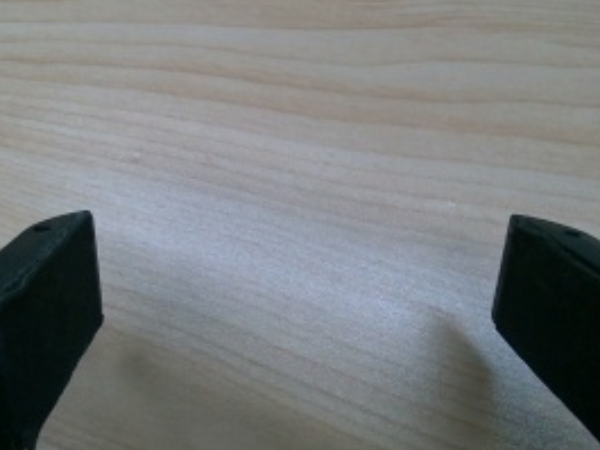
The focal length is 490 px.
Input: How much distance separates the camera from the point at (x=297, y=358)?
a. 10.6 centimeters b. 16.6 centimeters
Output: a
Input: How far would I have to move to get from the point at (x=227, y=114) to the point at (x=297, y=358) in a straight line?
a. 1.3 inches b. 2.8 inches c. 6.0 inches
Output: b
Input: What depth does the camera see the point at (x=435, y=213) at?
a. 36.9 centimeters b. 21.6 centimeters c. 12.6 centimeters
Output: c
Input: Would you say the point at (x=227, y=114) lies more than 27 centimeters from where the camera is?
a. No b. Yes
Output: a
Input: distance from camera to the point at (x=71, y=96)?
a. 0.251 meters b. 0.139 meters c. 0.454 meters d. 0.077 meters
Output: b
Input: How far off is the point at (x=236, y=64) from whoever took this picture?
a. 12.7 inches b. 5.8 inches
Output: b
